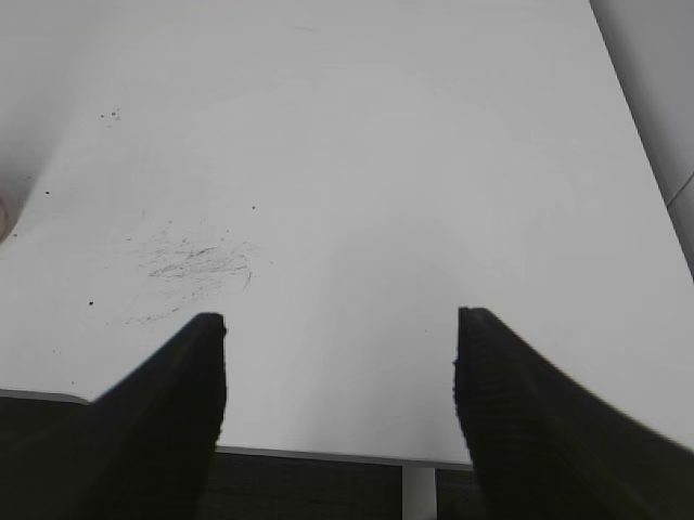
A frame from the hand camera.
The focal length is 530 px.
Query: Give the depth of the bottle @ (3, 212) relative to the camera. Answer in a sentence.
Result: Its depth is about 0.404 m.
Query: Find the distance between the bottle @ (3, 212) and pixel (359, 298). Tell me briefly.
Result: ~0.275 m
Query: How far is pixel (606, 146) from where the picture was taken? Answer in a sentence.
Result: The camera is 0.494 m from pixel (606, 146).
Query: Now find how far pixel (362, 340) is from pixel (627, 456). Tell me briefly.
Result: approx 0.310 m
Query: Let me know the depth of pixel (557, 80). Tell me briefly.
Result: Maybe 0.547 m.
